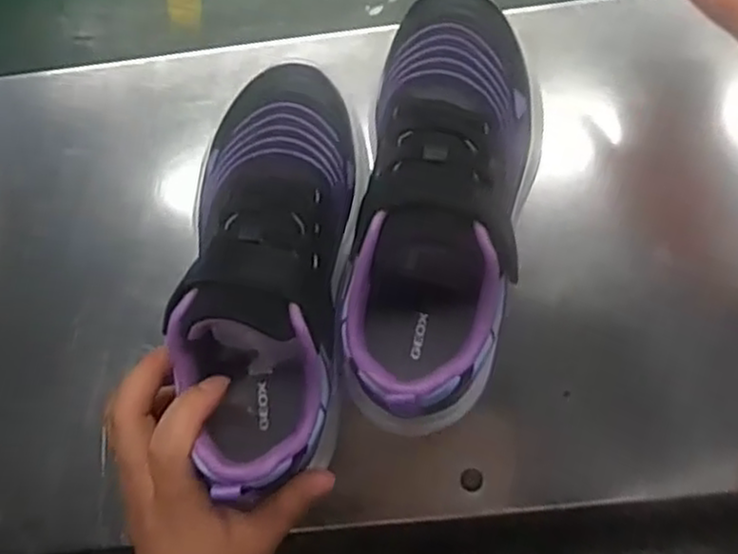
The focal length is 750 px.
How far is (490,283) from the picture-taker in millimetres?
318

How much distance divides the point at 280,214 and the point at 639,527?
358 millimetres

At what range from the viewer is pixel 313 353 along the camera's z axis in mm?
323

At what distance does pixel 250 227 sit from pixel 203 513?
13.1cm

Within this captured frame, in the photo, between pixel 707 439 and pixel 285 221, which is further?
pixel 707 439

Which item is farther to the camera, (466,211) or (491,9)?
(491,9)

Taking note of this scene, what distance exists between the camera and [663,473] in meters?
0.38

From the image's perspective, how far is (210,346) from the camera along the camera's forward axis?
0.38m

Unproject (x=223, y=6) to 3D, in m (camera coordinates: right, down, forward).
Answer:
(-0.088, -0.163, 0.444)

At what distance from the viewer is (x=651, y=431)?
0.39 meters

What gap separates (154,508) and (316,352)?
0.10 meters

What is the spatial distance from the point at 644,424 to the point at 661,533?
0.18 meters

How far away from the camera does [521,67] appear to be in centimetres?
36.7

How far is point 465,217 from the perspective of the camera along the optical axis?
1.035 ft

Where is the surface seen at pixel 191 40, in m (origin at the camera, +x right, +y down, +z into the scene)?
(-0.106, -0.141, 0.440)

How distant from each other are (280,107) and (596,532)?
0.37m

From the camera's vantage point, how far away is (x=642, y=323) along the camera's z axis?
390 mm

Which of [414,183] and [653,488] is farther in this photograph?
[653,488]

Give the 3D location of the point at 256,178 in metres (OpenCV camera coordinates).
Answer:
(-0.054, -0.048, 0.358)

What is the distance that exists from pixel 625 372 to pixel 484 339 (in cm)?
11.1

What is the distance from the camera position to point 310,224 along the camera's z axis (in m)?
0.34
